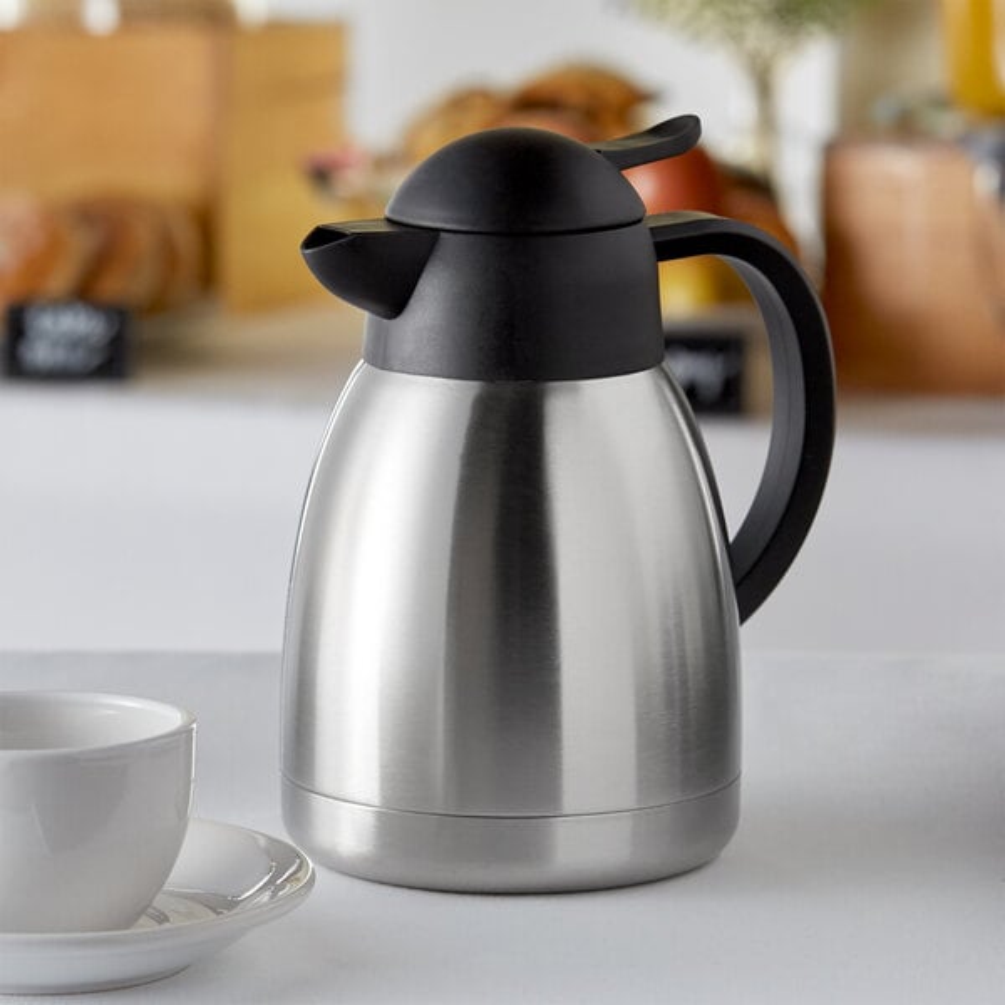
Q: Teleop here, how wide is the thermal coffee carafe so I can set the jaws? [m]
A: 0.136
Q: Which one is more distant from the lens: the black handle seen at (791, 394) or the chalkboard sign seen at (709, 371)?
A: chalkboard sign
